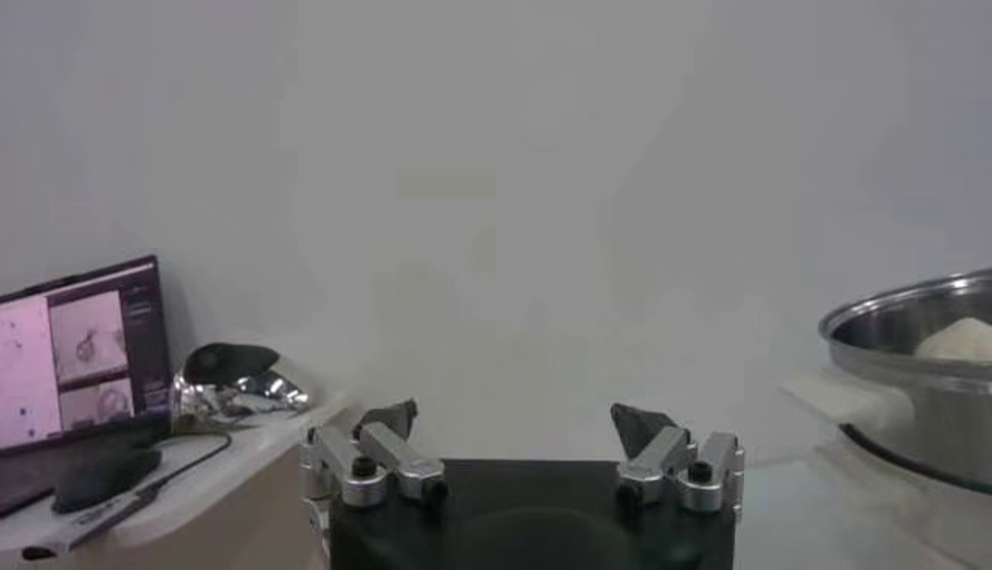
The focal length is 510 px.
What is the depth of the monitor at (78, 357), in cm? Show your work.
True size ≈ 25.6 cm
Edge pixels: (64, 279), (93, 431)
Size in pixels = √((93 − 64)² + (431 − 279)²) = 155 px
Depth = focal length × true size / size in pixels = 510 × 25.6 / 155 = 84.2 cm
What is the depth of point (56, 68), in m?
0.841
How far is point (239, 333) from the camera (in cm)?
80.1
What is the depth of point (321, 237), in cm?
76.7
